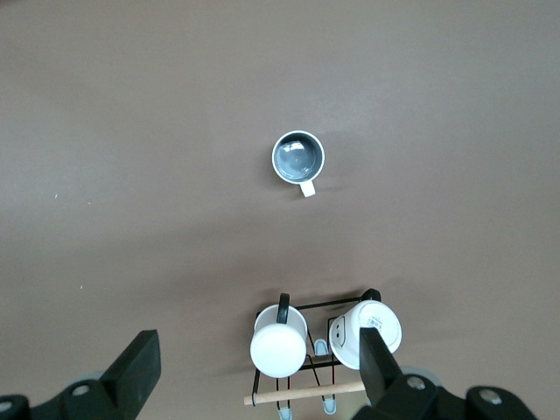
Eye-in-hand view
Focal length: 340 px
[request] What is the distance between the camera and the surface at <241, 281>? Roughly is fine.
[reply] About 66 centimetres from the camera.
[request] What is the true 3D distance from the surface at <503, 378> to the surface at <27, 57>? Roughly is fine.
[reply] Best guess: 110 centimetres.
[request] the depth at the surface at <402, 310>? Roughly is fine.
[reply] Close to 66 centimetres.
[request] how far away is the surface at <542, 346> from the camera in this shot
Roughly is fine.
[reply] Estimated at 67 centimetres.
[request] dist the surface at <542, 346> to the surface at <402, 310>? Roughly is fine.
[reply] Around 29 centimetres.
[request] Estimate the camera's range to the surface at <321, 274>. Roughly is fine.
[reply] About 65 centimetres from the camera.
[request] Camera-to-surface at <138, 211> range? Roughly is fine.
[reply] I'd estimate 64 centimetres.
